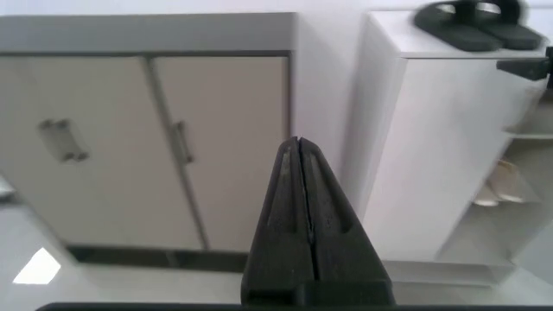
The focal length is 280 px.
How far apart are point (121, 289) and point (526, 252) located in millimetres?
1148

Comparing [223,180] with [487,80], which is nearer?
[487,80]

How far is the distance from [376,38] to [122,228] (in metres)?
0.766

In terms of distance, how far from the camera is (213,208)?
2.239ft

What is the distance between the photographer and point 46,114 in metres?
0.534

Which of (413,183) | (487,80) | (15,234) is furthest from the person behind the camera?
(15,234)

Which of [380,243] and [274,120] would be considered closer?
[274,120]

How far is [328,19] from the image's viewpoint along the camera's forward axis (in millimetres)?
645

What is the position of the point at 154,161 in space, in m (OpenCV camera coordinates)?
(-0.247, 0.004, 0.594)

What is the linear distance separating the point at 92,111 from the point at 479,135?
722mm

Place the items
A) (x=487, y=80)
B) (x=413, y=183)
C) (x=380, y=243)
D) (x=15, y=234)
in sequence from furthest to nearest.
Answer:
(x=15, y=234), (x=380, y=243), (x=413, y=183), (x=487, y=80)

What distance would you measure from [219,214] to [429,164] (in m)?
0.482

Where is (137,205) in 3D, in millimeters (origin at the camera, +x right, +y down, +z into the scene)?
(-328, 110, 691)

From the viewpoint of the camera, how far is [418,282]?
878 millimetres

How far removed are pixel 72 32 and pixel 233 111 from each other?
0.328m

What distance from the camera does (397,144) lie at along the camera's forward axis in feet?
1.774

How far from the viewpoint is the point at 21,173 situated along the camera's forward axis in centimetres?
64.4

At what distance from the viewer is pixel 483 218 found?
0.871 m

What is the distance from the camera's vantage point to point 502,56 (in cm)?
42.9

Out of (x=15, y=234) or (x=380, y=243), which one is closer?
(x=380, y=243)

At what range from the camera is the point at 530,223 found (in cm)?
70.8

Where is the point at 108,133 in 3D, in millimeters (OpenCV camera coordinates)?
(-320, -52, 554)

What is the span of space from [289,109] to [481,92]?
32.6 cm
